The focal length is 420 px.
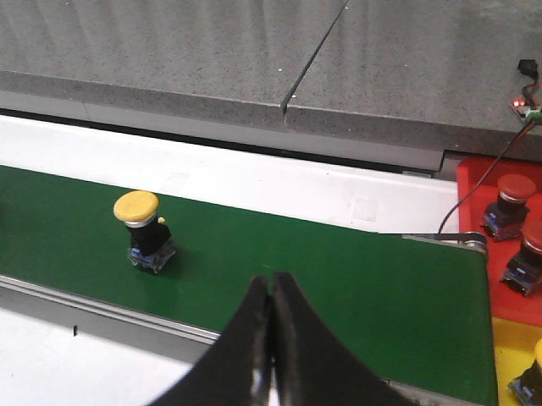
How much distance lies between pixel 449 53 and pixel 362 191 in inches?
11.46

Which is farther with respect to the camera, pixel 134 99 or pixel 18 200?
pixel 134 99

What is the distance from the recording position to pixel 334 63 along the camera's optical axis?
66.9 cm

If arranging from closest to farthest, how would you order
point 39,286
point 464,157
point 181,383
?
1. point 181,383
2. point 39,286
3. point 464,157

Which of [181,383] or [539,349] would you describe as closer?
[181,383]

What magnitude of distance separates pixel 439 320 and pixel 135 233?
26.8cm

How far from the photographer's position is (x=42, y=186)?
0.507 m

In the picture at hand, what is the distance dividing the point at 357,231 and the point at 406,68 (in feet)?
1.119

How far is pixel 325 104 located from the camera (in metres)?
0.573

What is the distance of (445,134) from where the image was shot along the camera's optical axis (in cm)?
53.2

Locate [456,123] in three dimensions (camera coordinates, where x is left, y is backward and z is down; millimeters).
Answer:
(-233, -522, -86)

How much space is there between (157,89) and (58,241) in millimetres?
286

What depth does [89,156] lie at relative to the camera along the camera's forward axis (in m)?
0.669

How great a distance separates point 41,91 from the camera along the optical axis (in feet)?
2.312

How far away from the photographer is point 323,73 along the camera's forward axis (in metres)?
0.643

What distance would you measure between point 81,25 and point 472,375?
0.875 meters

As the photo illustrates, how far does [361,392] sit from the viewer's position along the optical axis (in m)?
0.062

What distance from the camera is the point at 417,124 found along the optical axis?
536mm

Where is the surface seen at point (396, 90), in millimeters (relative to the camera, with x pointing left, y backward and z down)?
(-182, -594, -146)

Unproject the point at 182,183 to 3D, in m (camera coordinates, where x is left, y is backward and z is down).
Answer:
(0.126, -0.612, -0.015)

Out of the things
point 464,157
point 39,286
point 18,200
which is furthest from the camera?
point 464,157

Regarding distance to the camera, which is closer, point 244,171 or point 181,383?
point 181,383

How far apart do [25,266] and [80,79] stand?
35.7 centimetres
